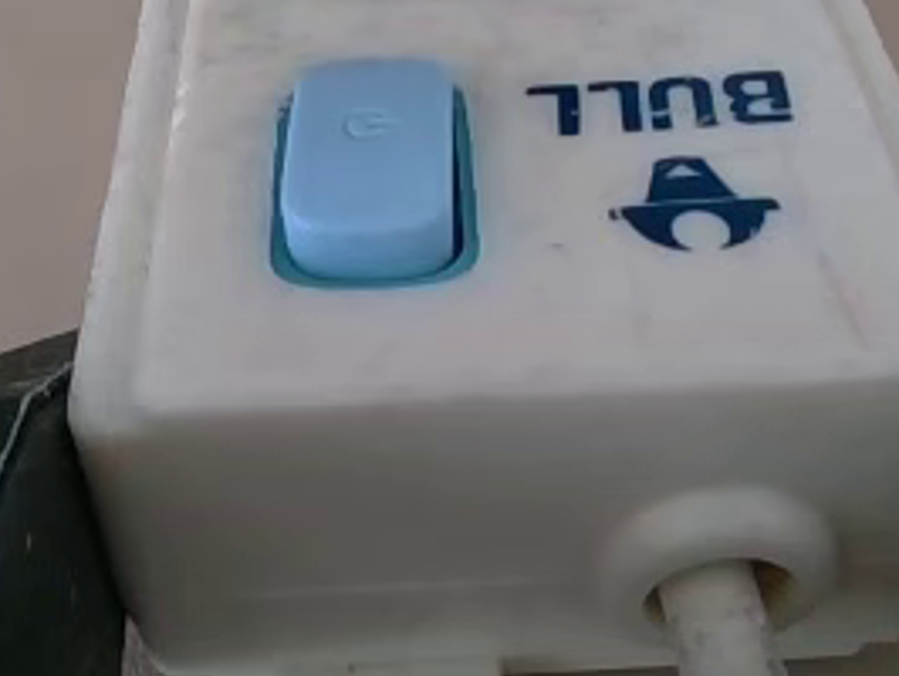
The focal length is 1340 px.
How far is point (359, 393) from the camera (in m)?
0.08
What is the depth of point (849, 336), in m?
0.08
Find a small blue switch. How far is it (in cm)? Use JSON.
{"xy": [373, 157], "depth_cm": 8.3}
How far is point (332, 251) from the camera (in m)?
0.08
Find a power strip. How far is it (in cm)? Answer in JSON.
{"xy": [539, 278], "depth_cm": 8.1}
